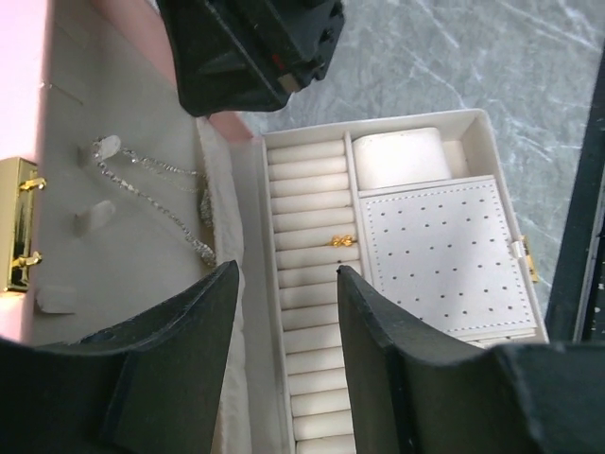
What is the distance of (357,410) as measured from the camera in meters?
0.096

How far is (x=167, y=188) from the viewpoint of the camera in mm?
202

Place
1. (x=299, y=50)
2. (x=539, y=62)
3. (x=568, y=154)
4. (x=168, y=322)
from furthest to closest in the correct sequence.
(x=539, y=62)
(x=568, y=154)
(x=299, y=50)
(x=168, y=322)

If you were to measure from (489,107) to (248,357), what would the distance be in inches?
12.77

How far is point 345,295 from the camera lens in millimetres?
123

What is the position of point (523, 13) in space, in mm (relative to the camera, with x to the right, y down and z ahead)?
(238, -231, 391)

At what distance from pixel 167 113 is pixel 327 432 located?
0.214 metres

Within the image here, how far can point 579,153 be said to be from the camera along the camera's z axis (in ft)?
1.137

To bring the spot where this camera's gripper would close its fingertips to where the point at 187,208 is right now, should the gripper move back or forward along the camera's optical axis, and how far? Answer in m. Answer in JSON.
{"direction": "forward", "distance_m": 0.068}

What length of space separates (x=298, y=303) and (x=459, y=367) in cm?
21.4

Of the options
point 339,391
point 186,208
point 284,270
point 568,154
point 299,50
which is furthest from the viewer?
point 568,154

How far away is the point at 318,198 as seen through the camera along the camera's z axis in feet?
0.888

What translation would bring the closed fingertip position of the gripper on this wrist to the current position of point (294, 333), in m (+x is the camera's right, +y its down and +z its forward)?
(0.001, 0.052, 0.097)

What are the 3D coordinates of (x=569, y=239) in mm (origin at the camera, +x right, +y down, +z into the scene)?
(239, 9, 325)

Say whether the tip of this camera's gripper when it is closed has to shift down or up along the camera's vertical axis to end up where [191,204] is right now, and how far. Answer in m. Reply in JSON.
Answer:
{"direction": "up", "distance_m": 0.032}

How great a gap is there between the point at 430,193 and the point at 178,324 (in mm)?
220

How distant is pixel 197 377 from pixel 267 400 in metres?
0.157

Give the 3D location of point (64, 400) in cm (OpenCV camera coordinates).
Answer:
(-3.1, 2.3, 4.9)

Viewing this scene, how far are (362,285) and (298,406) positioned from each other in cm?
15.3

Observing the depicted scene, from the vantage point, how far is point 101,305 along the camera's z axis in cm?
14.7

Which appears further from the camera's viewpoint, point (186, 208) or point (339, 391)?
point (339, 391)

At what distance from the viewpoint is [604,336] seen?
301 mm

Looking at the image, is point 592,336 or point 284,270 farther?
point 592,336

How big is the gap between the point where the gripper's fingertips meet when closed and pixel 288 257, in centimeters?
11.0

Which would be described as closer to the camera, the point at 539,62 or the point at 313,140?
the point at 313,140

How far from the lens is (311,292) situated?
0.830 ft

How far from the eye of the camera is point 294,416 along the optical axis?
235 millimetres
